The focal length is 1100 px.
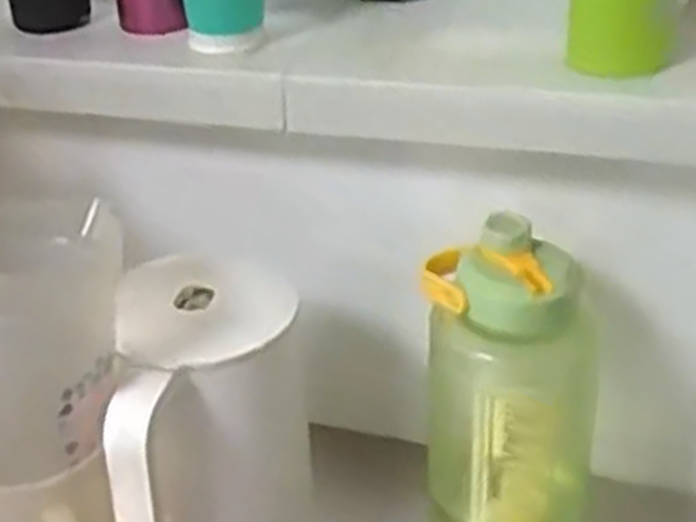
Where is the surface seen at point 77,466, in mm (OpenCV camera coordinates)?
(-167, 127, 673)

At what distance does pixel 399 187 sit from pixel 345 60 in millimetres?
185

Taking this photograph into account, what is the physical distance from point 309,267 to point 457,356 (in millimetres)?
307

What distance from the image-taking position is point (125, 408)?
669 mm

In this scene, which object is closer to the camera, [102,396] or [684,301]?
[102,396]

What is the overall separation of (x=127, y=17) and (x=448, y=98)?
0.984 feet

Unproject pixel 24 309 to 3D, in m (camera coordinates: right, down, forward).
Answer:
(-0.199, 0.030, 0.666)

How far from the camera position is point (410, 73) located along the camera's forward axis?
2.600 ft

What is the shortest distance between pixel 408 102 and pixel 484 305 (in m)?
0.148

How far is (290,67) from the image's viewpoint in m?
0.792

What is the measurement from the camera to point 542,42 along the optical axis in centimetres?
83.9

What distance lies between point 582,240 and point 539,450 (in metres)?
0.168

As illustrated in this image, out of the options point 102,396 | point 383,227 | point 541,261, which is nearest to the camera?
point 102,396

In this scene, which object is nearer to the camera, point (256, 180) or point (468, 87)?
point (468, 87)

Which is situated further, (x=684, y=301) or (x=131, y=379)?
(x=684, y=301)

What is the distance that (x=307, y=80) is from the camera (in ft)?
2.544

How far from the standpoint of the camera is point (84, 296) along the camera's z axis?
691 millimetres

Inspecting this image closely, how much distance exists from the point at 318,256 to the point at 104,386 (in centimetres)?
38.3

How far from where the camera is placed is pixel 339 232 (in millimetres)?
1010

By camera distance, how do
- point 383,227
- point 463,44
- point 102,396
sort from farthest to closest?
point 383,227 → point 463,44 → point 102,396

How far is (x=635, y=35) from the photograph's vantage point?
741mm

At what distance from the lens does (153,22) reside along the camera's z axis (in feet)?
2.950

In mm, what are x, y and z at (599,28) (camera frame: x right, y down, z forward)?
(163, -153, 742)
